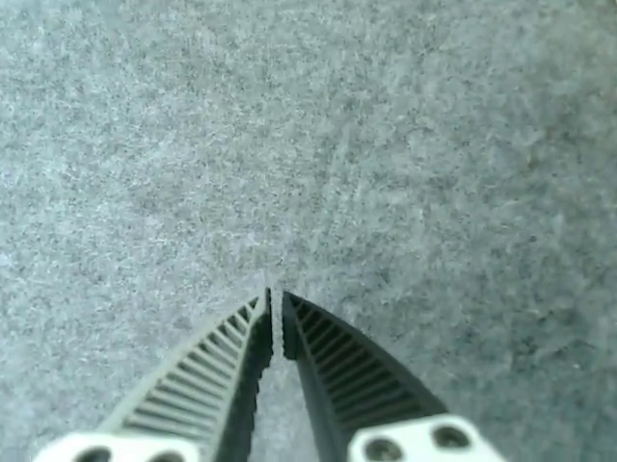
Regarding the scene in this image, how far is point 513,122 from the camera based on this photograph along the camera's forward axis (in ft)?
0.519

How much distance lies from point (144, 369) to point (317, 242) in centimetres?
8.0

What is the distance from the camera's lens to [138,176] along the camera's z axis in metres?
0.172

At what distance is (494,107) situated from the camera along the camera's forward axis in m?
0.160

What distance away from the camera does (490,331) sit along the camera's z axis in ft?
0.492

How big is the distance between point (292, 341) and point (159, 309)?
68 millimetres

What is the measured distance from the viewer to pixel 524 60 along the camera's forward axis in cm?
16.1

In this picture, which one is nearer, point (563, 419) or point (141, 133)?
point (563, 419)

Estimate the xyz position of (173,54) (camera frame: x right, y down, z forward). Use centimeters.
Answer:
(-5.4, -7.2, 17.7)

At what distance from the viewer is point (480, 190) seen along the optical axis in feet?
0.513

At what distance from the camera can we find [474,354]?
149 millimetres

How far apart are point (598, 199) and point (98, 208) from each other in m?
0.184

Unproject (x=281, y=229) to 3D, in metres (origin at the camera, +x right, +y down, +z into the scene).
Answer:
(-0.009, -0.001, 0.163)

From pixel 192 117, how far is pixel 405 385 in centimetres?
13.1

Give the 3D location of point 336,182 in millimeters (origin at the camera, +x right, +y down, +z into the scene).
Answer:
(11, -19, 162)

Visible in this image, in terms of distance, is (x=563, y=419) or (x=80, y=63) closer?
(x=563, y=419)

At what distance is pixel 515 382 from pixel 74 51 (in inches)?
8.37

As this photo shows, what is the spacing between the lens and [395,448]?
2.82 inches

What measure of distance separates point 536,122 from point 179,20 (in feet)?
0.473

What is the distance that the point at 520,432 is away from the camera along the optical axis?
145 millimetres

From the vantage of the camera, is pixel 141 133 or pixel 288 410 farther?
pixel 141 133
